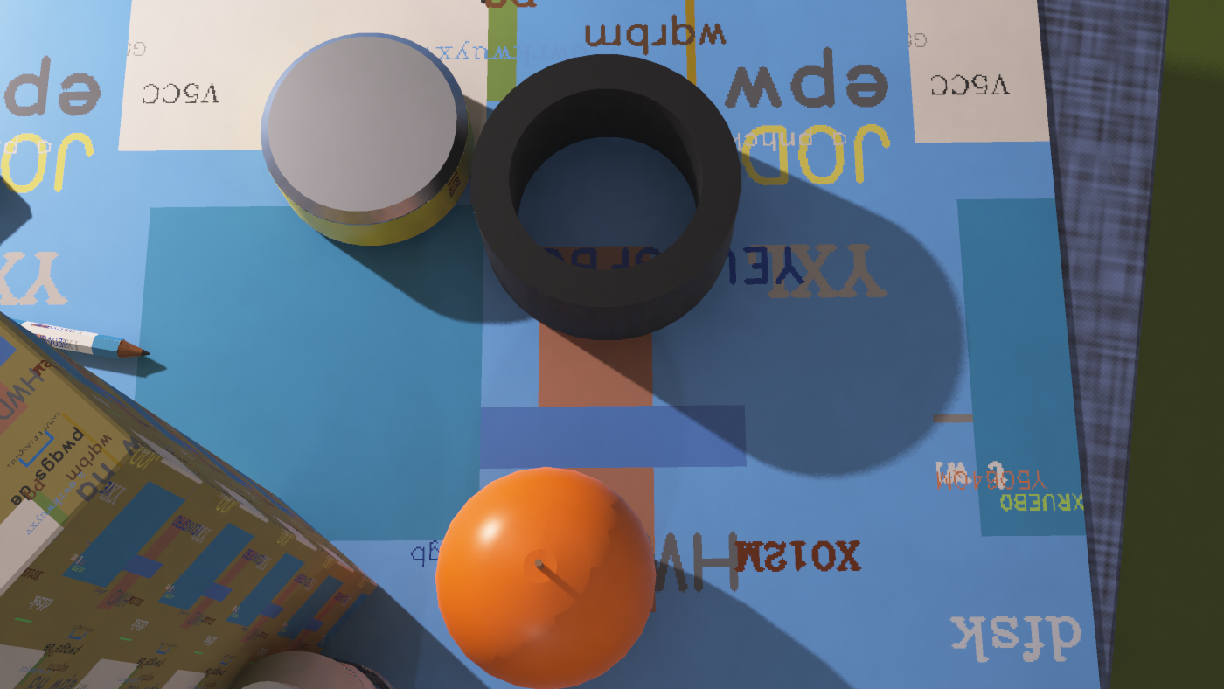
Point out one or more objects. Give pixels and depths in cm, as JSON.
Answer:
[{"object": "can", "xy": [368, 138], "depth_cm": 58.1}]

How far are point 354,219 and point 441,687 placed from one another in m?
0.188

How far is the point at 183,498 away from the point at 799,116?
1.195ft

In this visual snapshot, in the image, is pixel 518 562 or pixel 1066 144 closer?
pixel 518 562

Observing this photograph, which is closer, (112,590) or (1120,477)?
(112,590)

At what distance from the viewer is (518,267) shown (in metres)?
0.552

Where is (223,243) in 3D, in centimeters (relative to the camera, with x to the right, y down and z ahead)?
(-16.5, -4.3, 60.7)

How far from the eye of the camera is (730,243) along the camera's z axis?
1.945ft

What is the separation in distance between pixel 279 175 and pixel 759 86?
20.8 centimetres

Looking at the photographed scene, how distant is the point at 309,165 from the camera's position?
0.578m

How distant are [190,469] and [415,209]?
0.838 ft

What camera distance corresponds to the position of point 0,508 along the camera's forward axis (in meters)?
0.290

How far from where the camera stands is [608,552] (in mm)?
502

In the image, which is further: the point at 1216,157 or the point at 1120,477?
the point at 1216,157

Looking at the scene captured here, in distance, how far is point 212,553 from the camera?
1.234 feet

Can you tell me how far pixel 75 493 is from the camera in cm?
29.0

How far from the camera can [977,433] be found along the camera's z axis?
58.2 cm

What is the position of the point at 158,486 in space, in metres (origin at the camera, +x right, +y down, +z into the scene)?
(-0.100, 0.031, 0.315)
